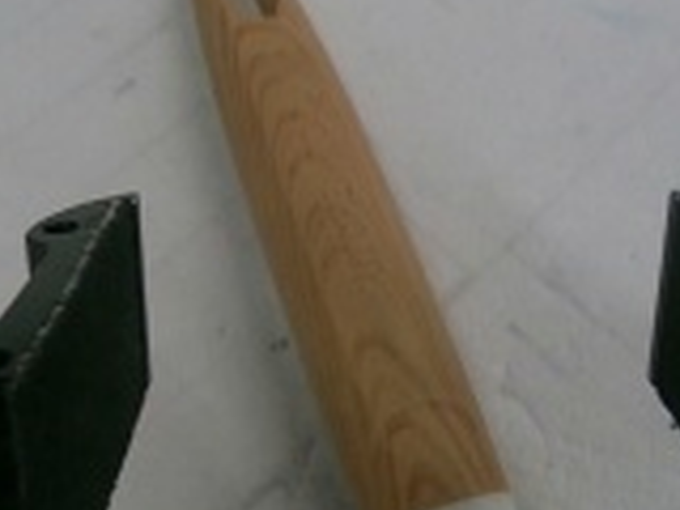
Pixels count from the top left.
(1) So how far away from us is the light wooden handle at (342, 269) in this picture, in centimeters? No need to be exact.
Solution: around 13 cm
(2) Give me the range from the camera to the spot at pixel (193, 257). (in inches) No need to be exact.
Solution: around 6 in
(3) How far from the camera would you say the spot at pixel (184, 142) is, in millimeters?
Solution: around 168 mm
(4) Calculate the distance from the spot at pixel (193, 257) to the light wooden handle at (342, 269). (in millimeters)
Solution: around 35 mm
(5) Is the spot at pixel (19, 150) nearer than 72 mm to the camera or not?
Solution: no
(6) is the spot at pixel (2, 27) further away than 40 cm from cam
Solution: no
